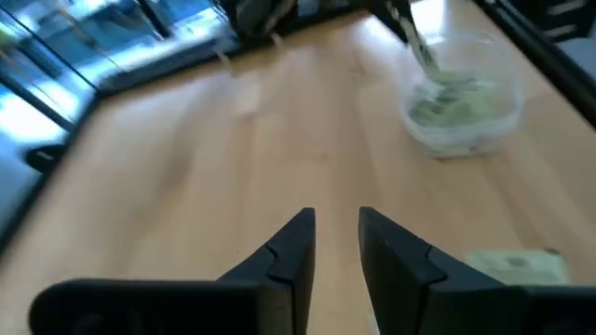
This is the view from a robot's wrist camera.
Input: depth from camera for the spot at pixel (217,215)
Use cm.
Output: 34.4
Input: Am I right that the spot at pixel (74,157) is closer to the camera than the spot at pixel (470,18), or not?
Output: No
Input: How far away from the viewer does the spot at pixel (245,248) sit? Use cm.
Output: 30.3
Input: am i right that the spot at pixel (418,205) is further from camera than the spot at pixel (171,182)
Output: No
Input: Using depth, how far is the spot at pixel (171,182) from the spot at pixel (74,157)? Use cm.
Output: 27.6
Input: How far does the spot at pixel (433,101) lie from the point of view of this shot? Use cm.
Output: 29.9
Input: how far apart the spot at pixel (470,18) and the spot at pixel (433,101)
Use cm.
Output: 21.8
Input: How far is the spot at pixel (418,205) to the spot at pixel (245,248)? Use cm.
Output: 17.2
